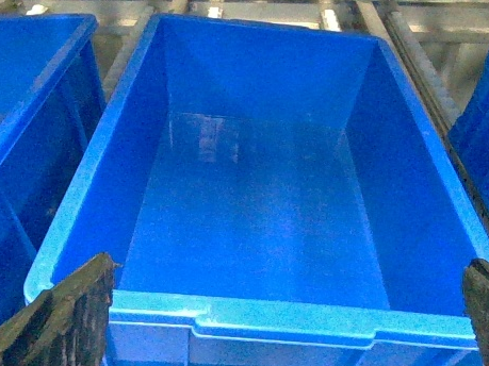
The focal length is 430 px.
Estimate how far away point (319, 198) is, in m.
0.610
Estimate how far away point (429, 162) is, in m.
0.431
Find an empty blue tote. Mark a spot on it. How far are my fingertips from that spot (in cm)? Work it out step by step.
Where the fingertips would meet: at (281, 265), depth ≈ 10.2 cm
Empty blue tote: at (256, 313), depth ≈ 27.7 cm
Forward = object depth − fingertip depth = 27.7 − 10.2 = 17.5 cm
Right of the fingertips ≈ -0.1 cm
Down from the fingertips ≈ 6.9 cm
Total distance = √(forward² + right² + down²) = √(17.5² + (-0.1)² + 6.9²) = 18.8 cm
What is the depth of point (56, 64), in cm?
49.0
